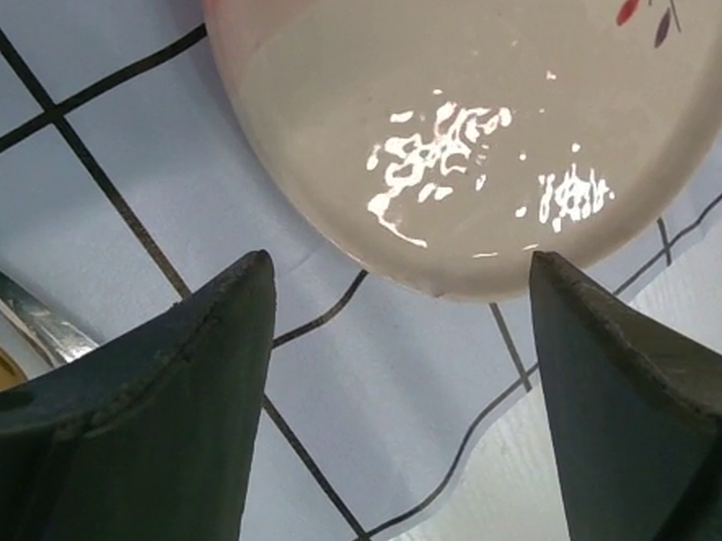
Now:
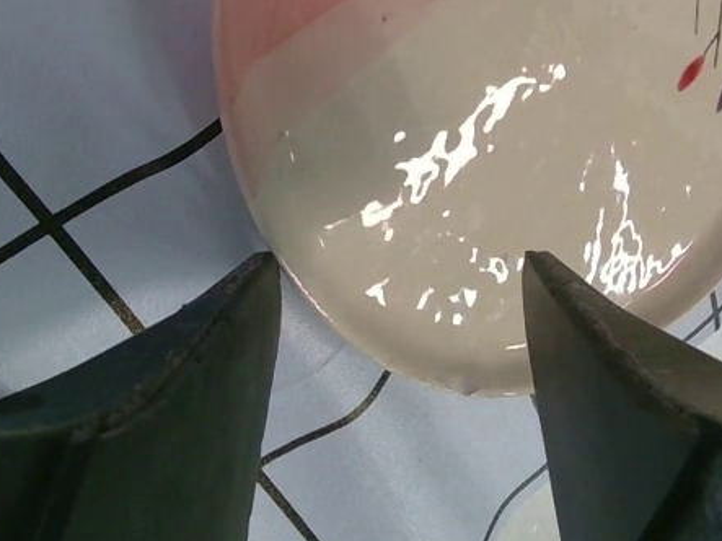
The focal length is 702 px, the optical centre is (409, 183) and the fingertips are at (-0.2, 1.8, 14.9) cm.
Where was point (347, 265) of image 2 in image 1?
[323, 167]
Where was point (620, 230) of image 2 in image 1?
[571, 155]
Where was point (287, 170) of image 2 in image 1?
[264, 79]
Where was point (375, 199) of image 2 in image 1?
[344, 109]
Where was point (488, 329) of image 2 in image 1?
[452, 240]
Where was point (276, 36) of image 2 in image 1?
out of view
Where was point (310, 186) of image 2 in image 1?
[285, 95]
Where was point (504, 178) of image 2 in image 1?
[462, 99]
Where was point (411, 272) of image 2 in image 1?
[380, 181]
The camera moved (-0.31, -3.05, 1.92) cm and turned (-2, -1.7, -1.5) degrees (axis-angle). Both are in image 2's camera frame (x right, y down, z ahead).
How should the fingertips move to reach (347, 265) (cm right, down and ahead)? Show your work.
In image 1: (323, 167)
Lens distortion: small
Without the rotation = (323, 167) rotated by (2, 1.7, 1.5) degrees = (345, 141)
Parallax in y = 141 - 265 = -124 px
Pixels from centre = 141 - 183 = -42 px
Depth = (focal length * move down - pixels from centre * move ahead) / parallax = (702 * (-3.05) - (-42) * 1.92) / (-124) = (-2141.1 - (-80.64)) / (-124) = -2060.46 / (-124) = 16.6 cm
Right of the camera = (x - centre x) * depth / focal length = (347 - 409) * 16.6 / 702 = -1.5 cm
Down from the camera = (y - centre y) * depth / focal length = (265 - 183) * 16.6 / 702 = 1.9 cm
From the fingertips = (right, down, depth) - fingertips = (-1.5, 1.9, 16.6) - (-0.2, 1.8, 14.9) = (-1.3, 0.1, 1.7) cm
Would the fingertips close on that exact spot? maybe
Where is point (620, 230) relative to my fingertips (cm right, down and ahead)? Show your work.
In image 1: (571, 155)
Lens distortion: small
Without the rotation = (571, 155) rotated by (2, 1.7, 1.5) degrees = (594, 135)
Parallax in y = 135 - 230 = -95 px
Pixels from centre = 135 - 183 = -48 px
Depth = (focal length * move down - pixels from centre * move ahead) / parallax = (702 * (-3.05) - (-48) * 1.92) / (-95) = (-2141.1 - (-92.16)) / (-95) = -2048.94 / (-95) = 21.6 cm
Right of the camera = (x - centre x) * depth / focal length = (620 - 409) * 21.6 / 702 = 6.5 cm
Down from the camera = (y - centre y) * depth / focal length = (230 - 183) * 21.6 / 702 = 1.4 cm
From the fingertips = (right, down, depth) - fingertips = (6.5, 1.4, 21.6) - (-0.2, 1.8, 14.9) = (6.7, -0.4, 6.7) cm
Would the fingertips close on that exact spot? no
